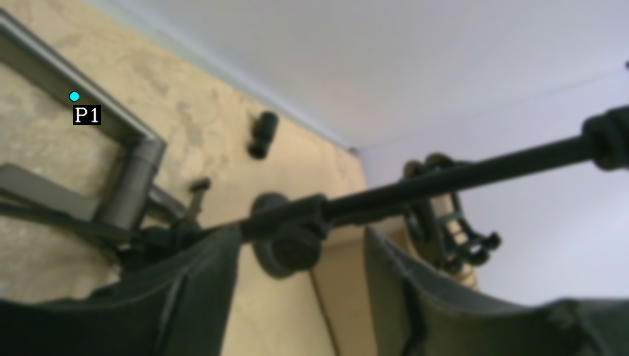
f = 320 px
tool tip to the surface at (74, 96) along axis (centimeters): 10
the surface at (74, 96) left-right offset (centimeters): left 15
